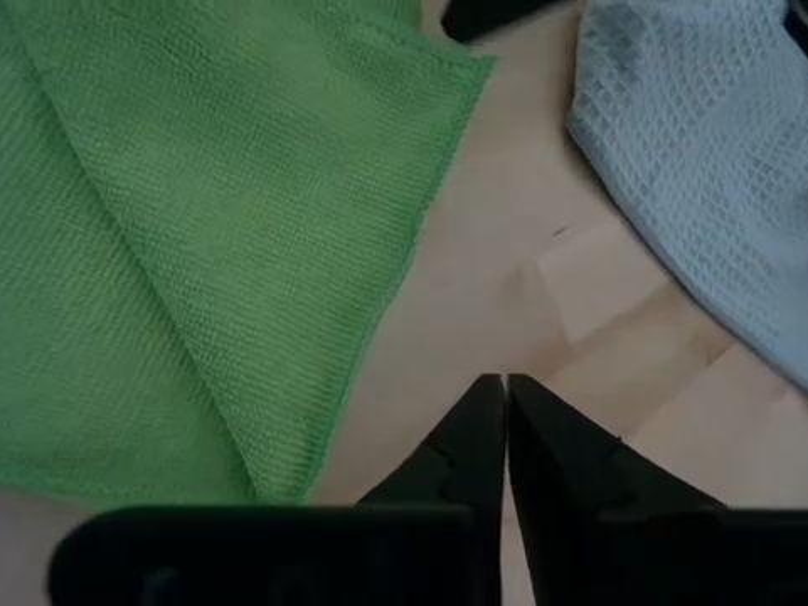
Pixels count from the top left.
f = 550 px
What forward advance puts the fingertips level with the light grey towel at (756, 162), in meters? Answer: Approx. 0.221 meters.
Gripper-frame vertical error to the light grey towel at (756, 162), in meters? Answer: The TCP, moving up or down in gripper coordinates to center on the light grey towel at (756, 162), needs to go 0.028 meters up.
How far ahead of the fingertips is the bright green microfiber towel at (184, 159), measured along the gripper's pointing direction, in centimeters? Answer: 6.8 centimeters ahead.
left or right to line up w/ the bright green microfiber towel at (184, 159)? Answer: From what I can see, left.
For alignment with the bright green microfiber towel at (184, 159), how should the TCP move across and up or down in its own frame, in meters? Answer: The gripper should go 0.091 meters to the left and 0.042 meters up.
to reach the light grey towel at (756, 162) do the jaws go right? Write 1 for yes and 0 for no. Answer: 1
